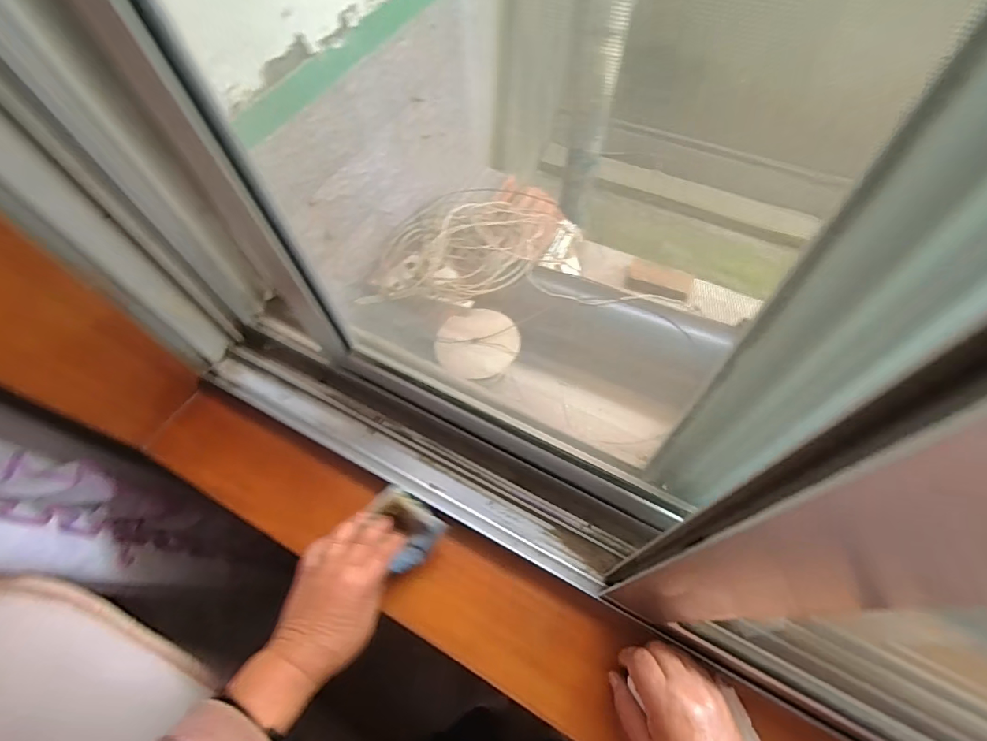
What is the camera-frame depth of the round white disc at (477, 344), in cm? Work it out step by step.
Edges: (433, 345), (521, 345)
Physical size across the line of sight ≈ 26.6 cm
Size in pixels = 521 - 433 = 88 px
Focal length ≈ 460 px
Distance from the camera = focal length · physical size / size in pixels = 460 · 26.6 / 88 = 139.0 cm
